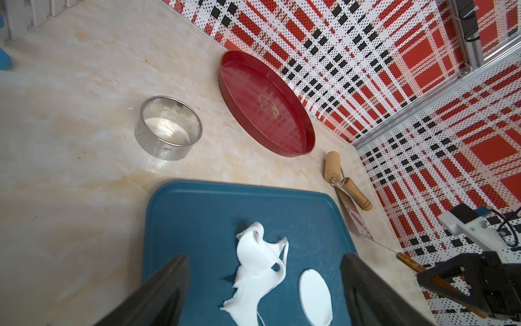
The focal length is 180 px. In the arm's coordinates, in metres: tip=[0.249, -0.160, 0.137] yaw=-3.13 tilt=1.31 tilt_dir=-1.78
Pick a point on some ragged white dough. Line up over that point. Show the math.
Ragged white dough: pixel (259, 270)
Going straight down, the gripper lands at: (178, 298)
Offset right in the image ~ 0.084 m
Offset up in the image ~ 0.033 m
Image right, in the arm's axes = (cos(yaw), sin(yaw)) = (cos(-3.13), sin(-3.13)) = (-1.000, -0.012)
Image up, in the arm's axes = (-sin(yaw), cos(yaw)) = (0.012, -1.000)
Move = offset right * image right + offset up * image up = 0.084 * (-1.000, -0.012) + 0.033 * (0.012, -1.000) = (-0.084, -0.034) m
Target = tip + move = (0.249, -0.160) + (-0.084, -0.034) = (0.165, -0.194) m
Length of the move = sqrt((-0.084)**2 + (-0.034)**2) = 0.091 m
Already lined up (within 0.02 m)? 0.091 >= 0.02, so no
